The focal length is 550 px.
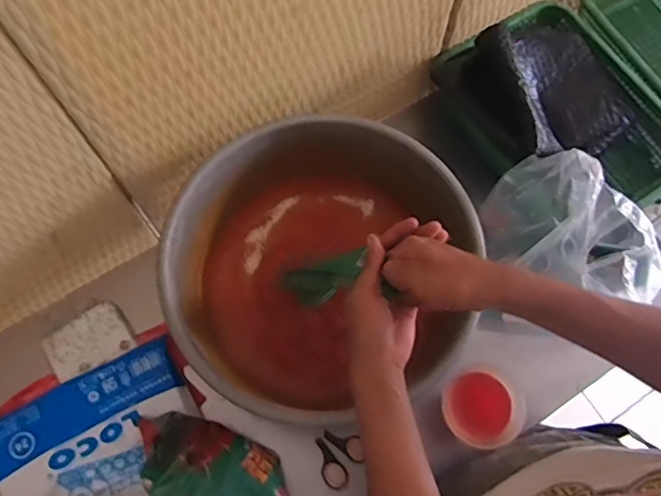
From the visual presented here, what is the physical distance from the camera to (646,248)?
701 millimetres

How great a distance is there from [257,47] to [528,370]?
557 mm

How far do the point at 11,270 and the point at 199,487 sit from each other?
1.217 feet

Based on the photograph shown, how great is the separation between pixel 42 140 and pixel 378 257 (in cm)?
37.8

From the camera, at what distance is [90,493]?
674 millimetres

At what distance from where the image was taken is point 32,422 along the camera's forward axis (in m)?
0.698

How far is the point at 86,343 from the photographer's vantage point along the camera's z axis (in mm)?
749

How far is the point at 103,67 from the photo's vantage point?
0.547m

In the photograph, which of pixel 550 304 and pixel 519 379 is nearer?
pixel 550 304

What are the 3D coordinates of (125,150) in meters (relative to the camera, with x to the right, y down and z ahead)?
(-0.249, -0.118, 0.667)

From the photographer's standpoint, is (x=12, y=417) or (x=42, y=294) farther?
(x=42, y=294)

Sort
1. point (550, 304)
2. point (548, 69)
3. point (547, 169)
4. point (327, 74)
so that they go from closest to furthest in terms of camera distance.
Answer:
point (550, 304) → point (547, 169) → point (327, 74) → point (548, 69)

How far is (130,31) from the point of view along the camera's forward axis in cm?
52.5

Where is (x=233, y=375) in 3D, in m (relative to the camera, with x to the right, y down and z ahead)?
(-0.120, 0.158, 0.684)

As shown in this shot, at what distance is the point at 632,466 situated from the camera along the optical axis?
16.53 inches

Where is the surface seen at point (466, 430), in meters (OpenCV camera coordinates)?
(0.157, 0.211, 0.635)

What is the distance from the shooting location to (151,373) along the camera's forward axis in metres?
0.719

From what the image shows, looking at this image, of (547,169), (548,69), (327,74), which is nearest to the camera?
(547,169)

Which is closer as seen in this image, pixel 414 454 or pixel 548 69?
pixel 414 454

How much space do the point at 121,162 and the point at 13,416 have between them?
0.353m

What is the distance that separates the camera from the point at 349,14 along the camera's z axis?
65.6 cm

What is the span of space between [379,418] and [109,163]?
1.456ft

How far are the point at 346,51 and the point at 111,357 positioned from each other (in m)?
0.513
